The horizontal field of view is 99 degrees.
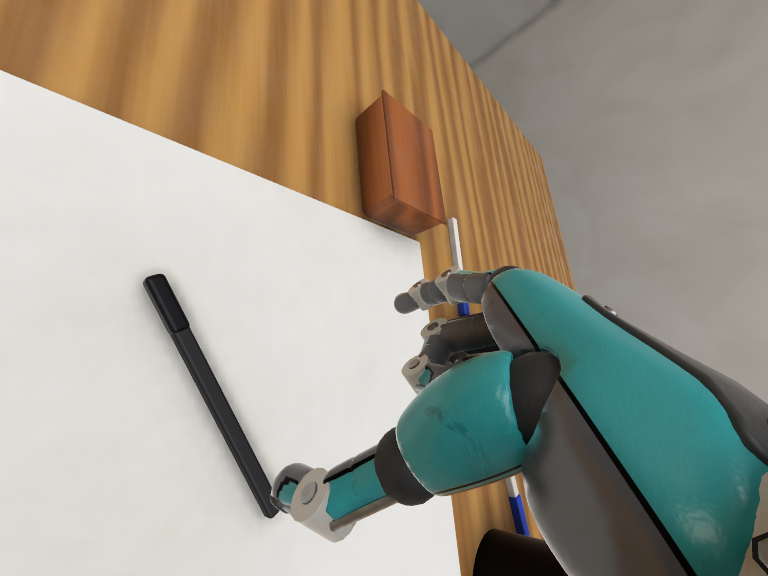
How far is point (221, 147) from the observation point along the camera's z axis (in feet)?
0.795

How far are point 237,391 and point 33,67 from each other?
20.7 cm

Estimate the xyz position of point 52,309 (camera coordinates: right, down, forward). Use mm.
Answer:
(-156, 10, 153)

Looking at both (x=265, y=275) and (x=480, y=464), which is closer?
(x=480, y=464)

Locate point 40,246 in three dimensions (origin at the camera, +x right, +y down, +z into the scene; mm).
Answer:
(-164, -20, 156)

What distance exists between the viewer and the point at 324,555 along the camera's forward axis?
0.219m

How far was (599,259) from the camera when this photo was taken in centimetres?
155.4

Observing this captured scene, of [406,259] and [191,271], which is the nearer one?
[191,271]

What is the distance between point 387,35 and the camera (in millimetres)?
491

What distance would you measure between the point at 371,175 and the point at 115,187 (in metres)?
0.214

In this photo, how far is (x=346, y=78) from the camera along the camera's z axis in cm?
38.4

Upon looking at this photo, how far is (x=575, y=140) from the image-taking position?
170.2 cm

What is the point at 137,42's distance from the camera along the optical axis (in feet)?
0.710

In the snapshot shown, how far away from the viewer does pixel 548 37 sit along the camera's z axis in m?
1.880

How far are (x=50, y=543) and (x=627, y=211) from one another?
75.43 inches

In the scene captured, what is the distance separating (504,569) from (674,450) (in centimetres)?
38.4

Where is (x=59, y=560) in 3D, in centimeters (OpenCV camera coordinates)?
(-13.5, 11.4, 13.6)

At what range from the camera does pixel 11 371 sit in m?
0.140

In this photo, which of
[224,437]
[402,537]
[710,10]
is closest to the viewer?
[224,437]

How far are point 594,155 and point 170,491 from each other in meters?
2.019

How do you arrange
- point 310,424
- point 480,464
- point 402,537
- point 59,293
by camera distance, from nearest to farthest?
1. point 480,464
2. point 59,293
3. point 310,424
4. point 402,537

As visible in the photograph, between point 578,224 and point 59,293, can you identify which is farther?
point 578,224

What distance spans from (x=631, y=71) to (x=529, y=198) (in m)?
1.339
